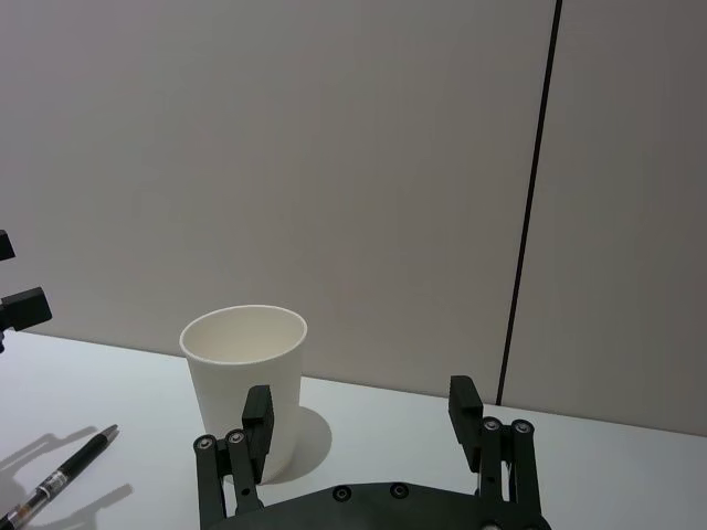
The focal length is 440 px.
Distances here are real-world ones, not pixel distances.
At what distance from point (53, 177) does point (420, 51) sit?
1.255 ft

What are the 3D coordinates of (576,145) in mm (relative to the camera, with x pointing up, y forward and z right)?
(90, 324, 168)

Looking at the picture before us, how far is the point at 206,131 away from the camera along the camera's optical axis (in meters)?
0.391

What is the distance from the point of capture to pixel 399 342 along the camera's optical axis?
0.413 metres

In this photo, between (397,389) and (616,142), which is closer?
(616,142)

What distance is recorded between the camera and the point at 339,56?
34.4 centimetres

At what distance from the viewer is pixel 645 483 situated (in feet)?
1.076

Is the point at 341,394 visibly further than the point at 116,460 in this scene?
Yes

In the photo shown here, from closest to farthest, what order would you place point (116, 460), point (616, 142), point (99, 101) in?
point (616, 142) < point (116, 460) < point (99, 101)

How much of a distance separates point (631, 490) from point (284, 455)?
261 millimetres

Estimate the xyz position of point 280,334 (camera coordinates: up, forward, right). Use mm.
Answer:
(-56, 353, -59)

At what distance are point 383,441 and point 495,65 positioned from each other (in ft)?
1.021

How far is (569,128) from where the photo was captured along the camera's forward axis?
32.2 centimetres

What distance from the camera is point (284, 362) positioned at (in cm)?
28.7

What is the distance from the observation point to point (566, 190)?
33.6cm

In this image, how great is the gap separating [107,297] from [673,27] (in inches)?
21.92

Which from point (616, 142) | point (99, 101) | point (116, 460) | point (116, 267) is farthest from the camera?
point (116, 267)

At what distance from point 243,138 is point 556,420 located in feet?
1.230

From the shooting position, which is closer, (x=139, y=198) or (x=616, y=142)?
(x=616, y=142)

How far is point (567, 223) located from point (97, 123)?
0.431m

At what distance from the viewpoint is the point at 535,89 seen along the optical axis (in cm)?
31.9

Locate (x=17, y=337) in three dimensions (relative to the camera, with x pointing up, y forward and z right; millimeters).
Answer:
(-85, 506, -393)

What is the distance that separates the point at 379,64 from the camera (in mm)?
339
